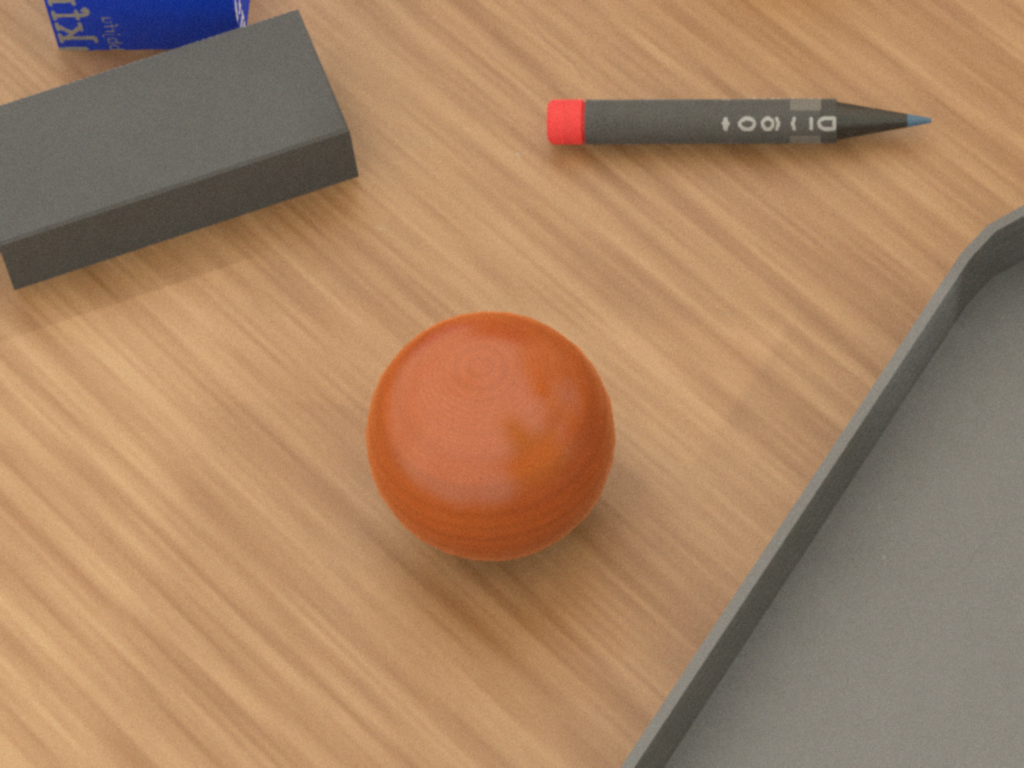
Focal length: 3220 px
[request] How far from the camera would you say pixel (991, 701) is? In cm, please. Reply in plain English.
[reply] The distance from the camera to pixel (991, 701) is 71.4 cm.
[request] How far from the camera would you say the marker near (717, 121) is? In cm, please. Reply in plain English.
[reply] The distance from the camera to the marker near (717, 121) is 80.1 cm.
[request] How far from the camera would you say pixel (311, 86) is? In cm, please. Reply in plain English.
[reply] The distance from the camera to pixel (311, 86) is 80.5 cm.
[request] How far from the camera would you say the ball near (490, 436) is? In cm, please. Reply in plain English.
[reply] The distance from the camera to the ball near (490, 436) is 70.4 cm.
[request] How far from the camera would you say pixel (337, 546) is? In cm, please. Reply in plain English.
[reply] The distance from the camera to pixel (337, 546) is 75.3 cm.
